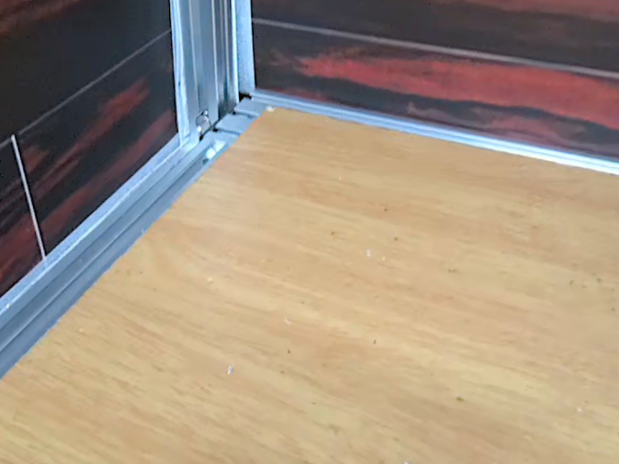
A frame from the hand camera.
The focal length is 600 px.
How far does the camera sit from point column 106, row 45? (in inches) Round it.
approx. 14 in
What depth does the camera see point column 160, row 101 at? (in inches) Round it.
approx. 16 in
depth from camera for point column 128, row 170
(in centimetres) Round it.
approx. 40 cm
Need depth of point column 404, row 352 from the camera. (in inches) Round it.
approx. 11 in
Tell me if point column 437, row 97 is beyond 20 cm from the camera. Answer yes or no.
yes
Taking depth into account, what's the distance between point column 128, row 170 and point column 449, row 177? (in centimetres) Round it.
approx. 21 cm
